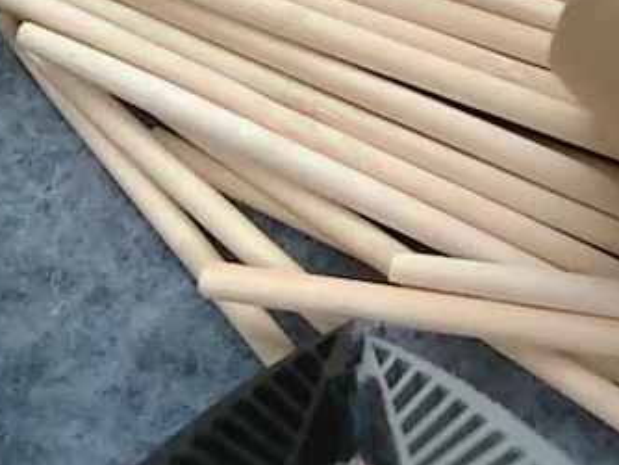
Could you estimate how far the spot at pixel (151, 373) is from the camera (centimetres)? 14.0 cm or so.
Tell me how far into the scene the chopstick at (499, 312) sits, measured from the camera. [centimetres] It's roughly 12.0 cm from the lens.
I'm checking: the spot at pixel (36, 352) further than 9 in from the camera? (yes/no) no
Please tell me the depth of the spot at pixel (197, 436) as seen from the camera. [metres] It's 0.101 m away.
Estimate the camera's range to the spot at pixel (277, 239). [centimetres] 13.8 cm, roughly.
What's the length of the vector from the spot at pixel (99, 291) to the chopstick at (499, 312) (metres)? My estimate is 0.066 m.
